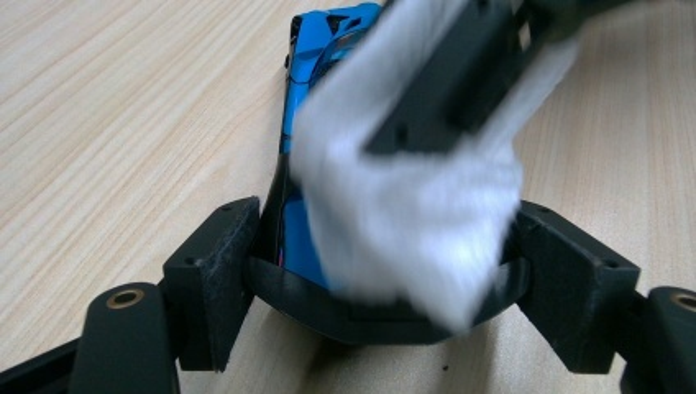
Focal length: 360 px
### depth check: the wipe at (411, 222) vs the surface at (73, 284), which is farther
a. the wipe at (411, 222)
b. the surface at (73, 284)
b. the surface at (73, 284)

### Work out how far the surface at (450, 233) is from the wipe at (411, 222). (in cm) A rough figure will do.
1 cm

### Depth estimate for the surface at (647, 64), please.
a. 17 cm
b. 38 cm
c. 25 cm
a. 17 cm

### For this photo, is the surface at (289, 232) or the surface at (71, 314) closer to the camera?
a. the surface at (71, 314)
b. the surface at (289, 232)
b. the surface at (289, 232)

